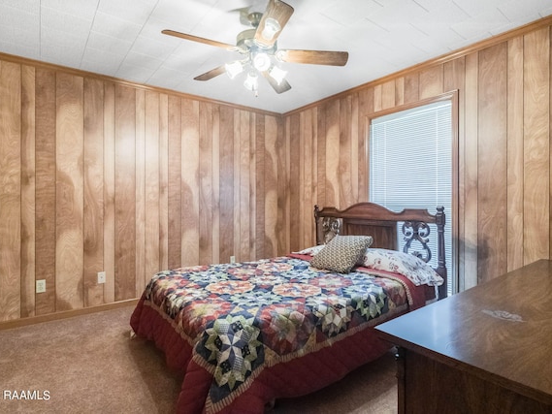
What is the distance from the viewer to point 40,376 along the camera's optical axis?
207 centimetres

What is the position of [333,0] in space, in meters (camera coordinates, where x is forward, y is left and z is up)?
(2.03, -0.37, 1.36)

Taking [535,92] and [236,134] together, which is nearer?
[535,92]

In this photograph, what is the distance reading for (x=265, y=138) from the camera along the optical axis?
4448 millimetres

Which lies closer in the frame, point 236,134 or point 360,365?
point 360,365

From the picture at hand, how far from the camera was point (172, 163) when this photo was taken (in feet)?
12.2

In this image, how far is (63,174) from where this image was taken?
121 inches

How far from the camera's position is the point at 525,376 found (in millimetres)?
754

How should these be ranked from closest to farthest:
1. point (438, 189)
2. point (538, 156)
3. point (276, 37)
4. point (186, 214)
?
point (276, 37), point (538, 156), point (438, 189), point (186, 214)

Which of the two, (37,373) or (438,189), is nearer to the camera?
(37,373)

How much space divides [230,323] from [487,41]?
2.91 m

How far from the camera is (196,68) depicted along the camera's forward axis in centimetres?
305

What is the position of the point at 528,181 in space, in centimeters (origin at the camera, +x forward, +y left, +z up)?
(235, -191, 19)

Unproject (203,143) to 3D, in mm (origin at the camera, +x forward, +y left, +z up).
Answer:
(3935, 929, 805)

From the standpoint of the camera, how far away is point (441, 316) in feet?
3.75

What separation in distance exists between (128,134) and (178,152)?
0.58m

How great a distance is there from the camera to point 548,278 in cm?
168

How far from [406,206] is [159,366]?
2677mm

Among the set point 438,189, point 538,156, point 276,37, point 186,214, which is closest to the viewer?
point 276,37

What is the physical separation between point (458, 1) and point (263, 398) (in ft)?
8.86

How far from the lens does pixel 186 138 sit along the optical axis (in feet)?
12.5

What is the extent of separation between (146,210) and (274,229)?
1.80m

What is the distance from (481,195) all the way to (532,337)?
6.39 feet
